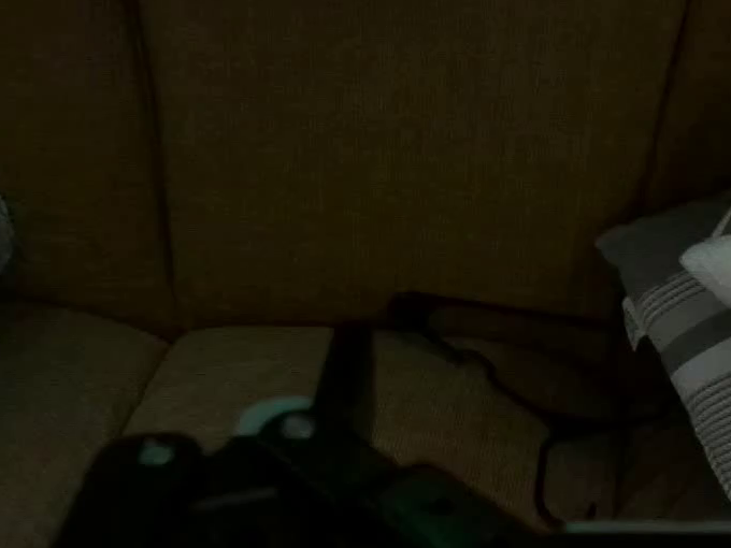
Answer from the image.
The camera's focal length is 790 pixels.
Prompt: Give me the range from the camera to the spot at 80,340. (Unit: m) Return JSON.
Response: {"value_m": 0.942}

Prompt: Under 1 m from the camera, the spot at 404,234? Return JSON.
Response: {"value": true}

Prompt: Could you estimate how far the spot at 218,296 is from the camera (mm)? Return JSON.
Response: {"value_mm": 944}

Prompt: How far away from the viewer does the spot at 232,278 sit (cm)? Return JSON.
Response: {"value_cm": 92.7}

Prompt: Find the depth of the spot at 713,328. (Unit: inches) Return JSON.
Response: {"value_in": 27.1}

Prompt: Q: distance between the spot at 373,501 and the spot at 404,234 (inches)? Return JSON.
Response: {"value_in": 29.5}

